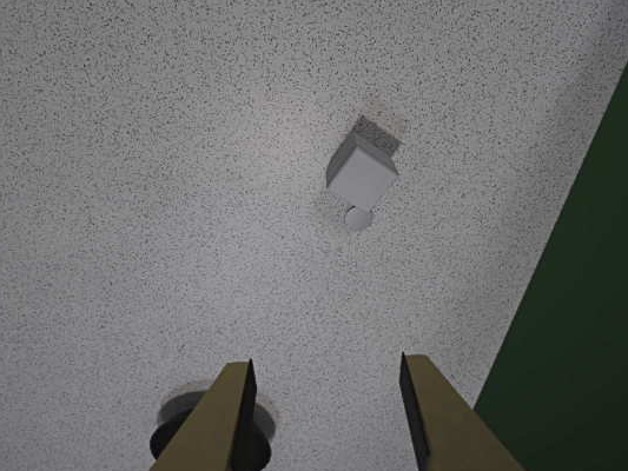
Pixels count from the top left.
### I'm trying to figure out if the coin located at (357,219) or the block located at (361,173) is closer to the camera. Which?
block

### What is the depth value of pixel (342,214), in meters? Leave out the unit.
0.33

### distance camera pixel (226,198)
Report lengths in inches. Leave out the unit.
13

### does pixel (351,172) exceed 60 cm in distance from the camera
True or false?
False.

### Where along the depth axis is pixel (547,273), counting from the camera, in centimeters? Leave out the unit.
117

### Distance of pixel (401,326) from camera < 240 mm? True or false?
False.

